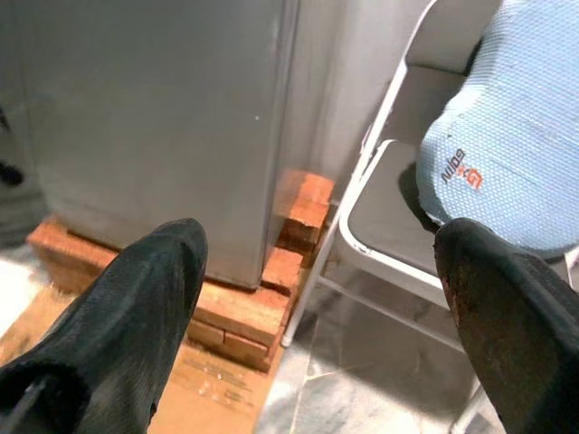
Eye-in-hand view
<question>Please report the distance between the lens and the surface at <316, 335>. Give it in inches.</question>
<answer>~34.4 in</answer>
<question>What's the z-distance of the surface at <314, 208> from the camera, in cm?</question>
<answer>~90.4 cm</answer>
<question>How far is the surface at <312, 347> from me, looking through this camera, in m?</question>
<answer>~0.853 m</answer>
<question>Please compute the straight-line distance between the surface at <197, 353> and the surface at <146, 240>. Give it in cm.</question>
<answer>~81.4 cm</answer>
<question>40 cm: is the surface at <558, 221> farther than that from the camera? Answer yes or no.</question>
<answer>Yes</answer>
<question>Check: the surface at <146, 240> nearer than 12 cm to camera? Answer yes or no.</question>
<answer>Yes</answer>
